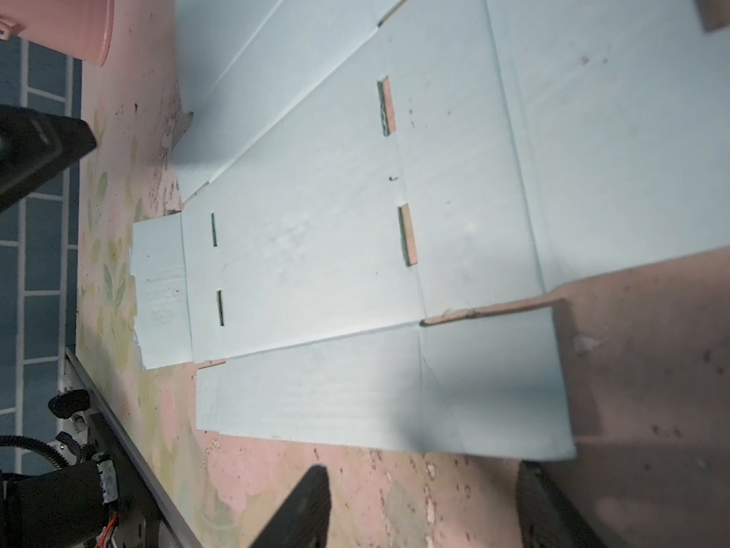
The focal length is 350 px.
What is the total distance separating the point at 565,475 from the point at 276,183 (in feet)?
0.530

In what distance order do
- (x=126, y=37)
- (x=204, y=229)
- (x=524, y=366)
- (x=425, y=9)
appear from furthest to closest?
(x=126, y=37), (x=204, y=229), (x=425, y=9), (x=524, y=366)

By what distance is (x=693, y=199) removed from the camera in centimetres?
6.4

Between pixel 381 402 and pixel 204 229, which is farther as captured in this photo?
pixel 204 229

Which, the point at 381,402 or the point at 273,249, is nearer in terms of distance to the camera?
the point at 381,402

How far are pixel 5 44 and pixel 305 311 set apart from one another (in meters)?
0.614

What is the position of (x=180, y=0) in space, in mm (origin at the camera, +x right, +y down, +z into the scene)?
(-126, -180, 275)

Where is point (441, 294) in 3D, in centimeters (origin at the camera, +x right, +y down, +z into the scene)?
(2.5, 0.6, 11.0)

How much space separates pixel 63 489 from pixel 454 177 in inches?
16.07

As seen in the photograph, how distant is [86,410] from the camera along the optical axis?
477mm

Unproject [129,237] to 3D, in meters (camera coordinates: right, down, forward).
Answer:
(-0.214, -0.031, 0.365)

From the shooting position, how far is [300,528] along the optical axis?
0.243ft

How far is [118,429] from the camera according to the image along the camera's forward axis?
39.1cm

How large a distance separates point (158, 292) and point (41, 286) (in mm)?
391

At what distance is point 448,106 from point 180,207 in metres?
0.227

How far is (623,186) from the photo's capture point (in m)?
0.074

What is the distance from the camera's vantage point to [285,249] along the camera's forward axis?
6.84 inches

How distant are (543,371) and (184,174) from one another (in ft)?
0.862

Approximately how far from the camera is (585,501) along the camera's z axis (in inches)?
3.11

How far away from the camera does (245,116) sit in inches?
7.99

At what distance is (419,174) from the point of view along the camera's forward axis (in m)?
0.117

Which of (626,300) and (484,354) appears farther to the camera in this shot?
(484,354)

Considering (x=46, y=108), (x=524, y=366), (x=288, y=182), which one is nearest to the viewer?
(x=524, y=366)
